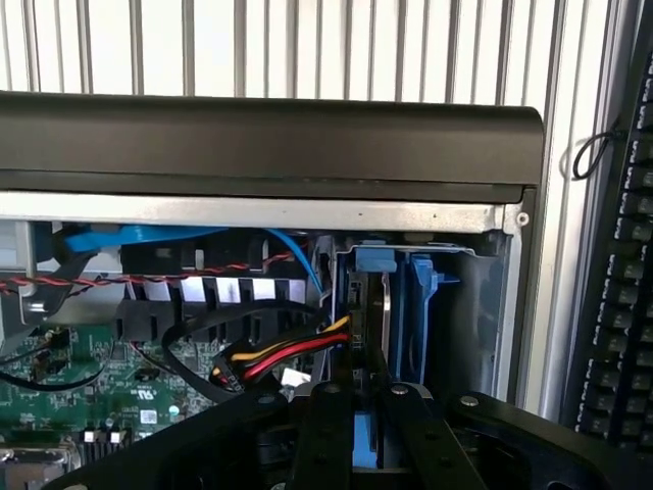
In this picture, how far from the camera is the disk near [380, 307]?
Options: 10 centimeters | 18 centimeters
18 centimeters
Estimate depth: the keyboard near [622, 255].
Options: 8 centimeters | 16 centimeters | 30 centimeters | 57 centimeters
30 centimeters
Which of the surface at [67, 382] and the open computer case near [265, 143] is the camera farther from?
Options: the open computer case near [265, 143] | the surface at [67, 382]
the surface at [67, 382]
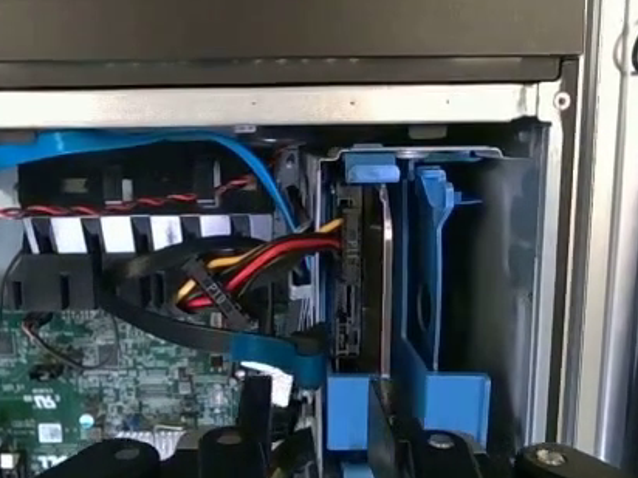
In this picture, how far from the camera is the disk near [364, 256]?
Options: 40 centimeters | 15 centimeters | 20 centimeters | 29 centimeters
20 centimeters
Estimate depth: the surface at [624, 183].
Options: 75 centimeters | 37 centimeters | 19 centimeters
37 centimeters
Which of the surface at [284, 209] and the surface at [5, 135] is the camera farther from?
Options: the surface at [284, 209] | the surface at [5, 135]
the surface at [284, 209]
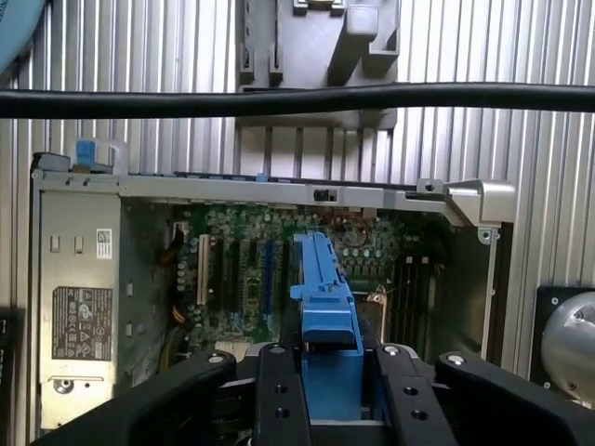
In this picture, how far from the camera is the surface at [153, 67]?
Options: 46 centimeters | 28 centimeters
46 centimeters
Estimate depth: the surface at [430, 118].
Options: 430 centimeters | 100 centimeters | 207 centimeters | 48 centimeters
48 centimeters
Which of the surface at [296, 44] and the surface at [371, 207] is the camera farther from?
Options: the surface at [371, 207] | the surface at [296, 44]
the surface at [296, 44]
